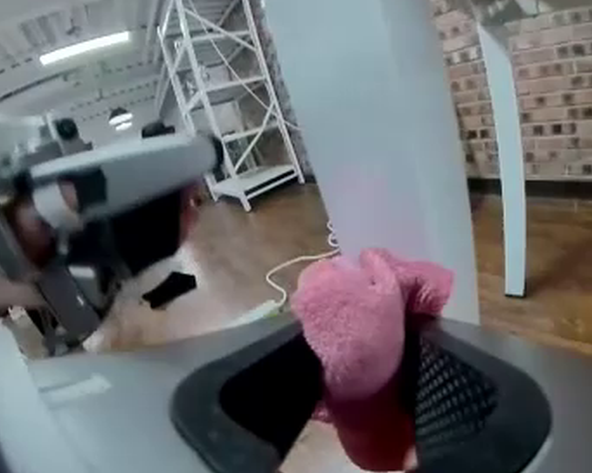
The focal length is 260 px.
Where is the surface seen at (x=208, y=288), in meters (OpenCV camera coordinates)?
(-0.428, 0.256, 1.321)

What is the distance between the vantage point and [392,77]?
0.065 meters

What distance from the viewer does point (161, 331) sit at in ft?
3.664

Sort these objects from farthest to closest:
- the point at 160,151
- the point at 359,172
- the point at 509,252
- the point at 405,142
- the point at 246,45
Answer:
1. the point at 246,45
2. the point at 509,252
3. the point at 160,151
4. the point at 359,172
5. the point at 405,142

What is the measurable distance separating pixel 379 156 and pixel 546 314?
29.33 inches

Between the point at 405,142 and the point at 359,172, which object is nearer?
the point at 405,142

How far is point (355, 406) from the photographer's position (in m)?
0.094

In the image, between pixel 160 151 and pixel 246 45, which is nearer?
pixel 160 151

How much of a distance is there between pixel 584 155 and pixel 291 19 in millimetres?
1243

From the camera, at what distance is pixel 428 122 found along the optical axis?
79 millimetres

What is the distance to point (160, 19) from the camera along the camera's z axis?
2842 mm

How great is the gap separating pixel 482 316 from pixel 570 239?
0.463 m

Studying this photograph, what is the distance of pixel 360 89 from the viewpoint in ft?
0.245

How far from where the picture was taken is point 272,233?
165.8 centimetres

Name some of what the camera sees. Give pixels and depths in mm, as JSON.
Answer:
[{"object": "pink cloth", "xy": [366, 347], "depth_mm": 85}]

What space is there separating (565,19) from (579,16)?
5.6 cm

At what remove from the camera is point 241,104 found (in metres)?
2.732

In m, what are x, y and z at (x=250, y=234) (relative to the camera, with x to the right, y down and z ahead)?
(-0.303, -0.008, 1.780)
